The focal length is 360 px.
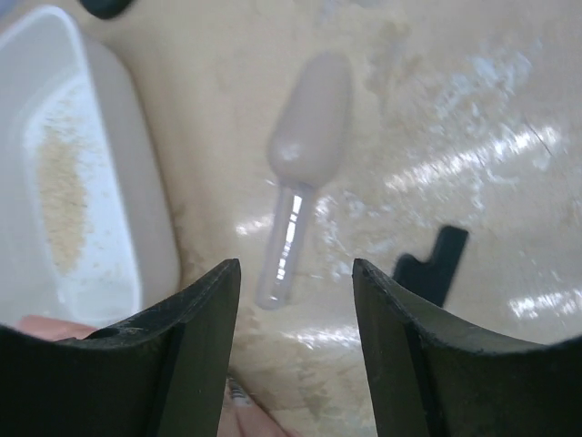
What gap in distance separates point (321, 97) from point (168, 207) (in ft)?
0.677

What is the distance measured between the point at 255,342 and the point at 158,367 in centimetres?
30.6

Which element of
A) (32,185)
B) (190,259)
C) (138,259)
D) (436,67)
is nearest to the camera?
(436,67)

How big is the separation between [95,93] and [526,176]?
37.0 centimetres

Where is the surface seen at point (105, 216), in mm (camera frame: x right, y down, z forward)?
(-239, -10, 439)

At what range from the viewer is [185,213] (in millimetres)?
390

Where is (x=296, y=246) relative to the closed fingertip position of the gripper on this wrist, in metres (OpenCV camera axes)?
(-0.001, 0.003, 0.186)

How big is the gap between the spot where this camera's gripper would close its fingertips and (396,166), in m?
0.179

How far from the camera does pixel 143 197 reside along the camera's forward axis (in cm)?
34.9

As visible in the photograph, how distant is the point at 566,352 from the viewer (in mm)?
36

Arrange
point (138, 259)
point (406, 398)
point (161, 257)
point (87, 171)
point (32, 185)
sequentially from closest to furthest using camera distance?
point (406, 398) < point (138, 259) < point (161, 257) < point (87, 171) < point (32, 185)

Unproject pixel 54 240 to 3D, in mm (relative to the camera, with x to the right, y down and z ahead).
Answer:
(-334, 23, 484)

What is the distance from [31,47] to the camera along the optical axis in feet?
1.314

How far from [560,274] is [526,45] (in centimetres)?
16.5

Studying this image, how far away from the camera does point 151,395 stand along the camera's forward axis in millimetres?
64

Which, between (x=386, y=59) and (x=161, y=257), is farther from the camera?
(x=161, y=257)

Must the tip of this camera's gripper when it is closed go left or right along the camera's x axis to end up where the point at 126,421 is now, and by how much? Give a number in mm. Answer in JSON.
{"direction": "left", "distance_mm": 28}

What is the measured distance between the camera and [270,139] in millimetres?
311

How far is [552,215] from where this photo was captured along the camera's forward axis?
25.1 cm

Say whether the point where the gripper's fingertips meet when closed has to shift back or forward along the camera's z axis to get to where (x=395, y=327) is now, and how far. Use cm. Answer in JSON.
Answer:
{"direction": "back", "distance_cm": 6.4}

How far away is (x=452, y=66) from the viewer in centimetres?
27.4

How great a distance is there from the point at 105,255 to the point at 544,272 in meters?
0.456

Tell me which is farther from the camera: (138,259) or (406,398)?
(138,259)

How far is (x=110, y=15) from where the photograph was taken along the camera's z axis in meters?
0.422

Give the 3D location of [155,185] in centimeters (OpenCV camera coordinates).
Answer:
(-15.1, -4.1, 37.9)

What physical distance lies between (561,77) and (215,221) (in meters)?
0.315

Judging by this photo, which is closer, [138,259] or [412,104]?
[412,104]
